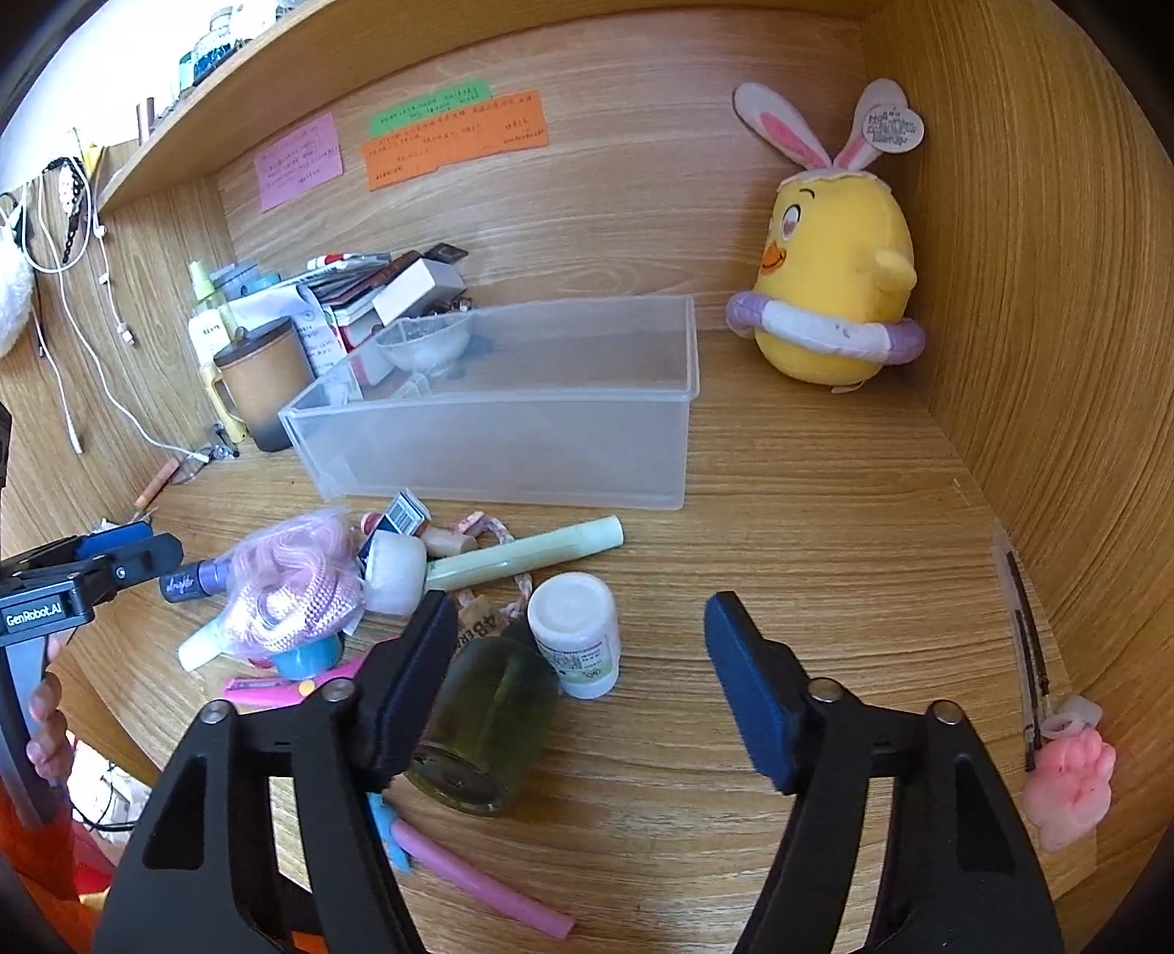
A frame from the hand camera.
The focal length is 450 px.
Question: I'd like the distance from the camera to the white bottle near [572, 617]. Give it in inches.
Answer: 5.5 inches

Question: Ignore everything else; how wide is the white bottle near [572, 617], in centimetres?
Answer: 2.7 centimetres

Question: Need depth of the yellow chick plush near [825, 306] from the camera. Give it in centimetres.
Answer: 25.0 centimetres

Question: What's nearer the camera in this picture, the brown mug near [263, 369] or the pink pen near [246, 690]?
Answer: the pink pen

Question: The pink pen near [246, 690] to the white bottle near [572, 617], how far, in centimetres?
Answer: 17.8 centimetres

